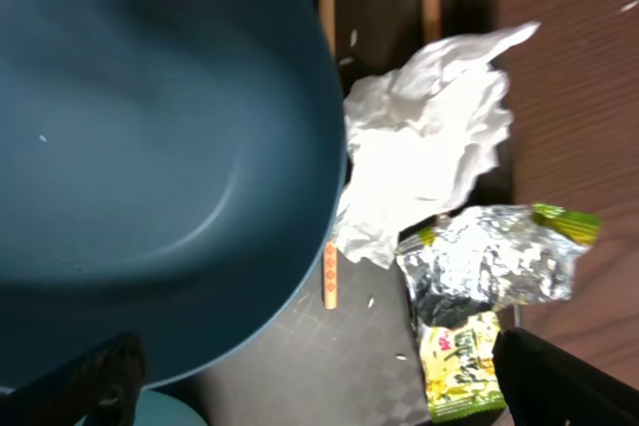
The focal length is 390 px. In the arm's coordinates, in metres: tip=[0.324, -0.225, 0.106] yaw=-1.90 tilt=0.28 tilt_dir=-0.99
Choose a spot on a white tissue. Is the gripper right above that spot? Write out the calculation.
White tissue: pixel (427, 120)
Spot straight below the gripper: (288, 248)
Offset right in the picture ≈ 0.065 m
Offset up in the picture ≈ 0.056 m
Picture right, in the arm's axes = (cos(yaw), sin(yaw)) = (cos(-1.90), sin(-1.90)) = (-0.323, -0.946)
Picture up, in the arm's axes = (-sin(yaw), cos(yaw)) = (0.946, -0.323)
Move = offset right × picture right + offset up × picture up = 0.065 × (-0.323, -0.946) + 0.056 × (0.946, -0.323) = (0.032, -0.080) m
New position = tip + move = (0.324, -0.225) + (0.032, -0.080) = (0.356, -0.305) m
Distance to move = √(0.032² + (-0.080)²) = 0.086 m
Lined up (within 0.02 m)? 0.086 ≥ 0.02, so no
